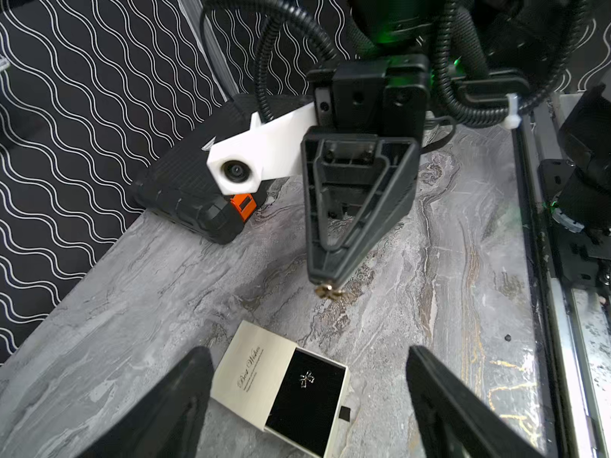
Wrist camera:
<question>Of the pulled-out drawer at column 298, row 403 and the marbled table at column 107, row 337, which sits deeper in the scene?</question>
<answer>Probably the marbled table.</answer>
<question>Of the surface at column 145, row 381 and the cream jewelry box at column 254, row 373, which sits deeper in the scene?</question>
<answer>Probably the surface at column 145, row 381.</answer>
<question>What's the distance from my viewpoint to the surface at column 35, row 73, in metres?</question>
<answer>Roughly 0.429 m.</answer>
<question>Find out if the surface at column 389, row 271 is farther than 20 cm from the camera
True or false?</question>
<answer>true</answer>
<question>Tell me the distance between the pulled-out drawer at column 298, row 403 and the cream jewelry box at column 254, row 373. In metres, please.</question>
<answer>I get 0.054 m.</answer>
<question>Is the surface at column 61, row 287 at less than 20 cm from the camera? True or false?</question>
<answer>false</answer>
